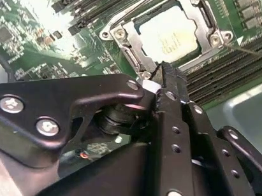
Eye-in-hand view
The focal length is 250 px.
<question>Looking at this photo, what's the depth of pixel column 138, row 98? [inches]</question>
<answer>Somewhere near 4.3 inches.</answer>
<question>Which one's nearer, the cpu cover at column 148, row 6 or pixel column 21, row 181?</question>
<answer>Pixel column 21, row 181, by the look of it.</answer>
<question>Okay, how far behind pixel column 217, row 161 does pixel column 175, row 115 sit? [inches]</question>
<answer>0.8 inches more distance.</answer>
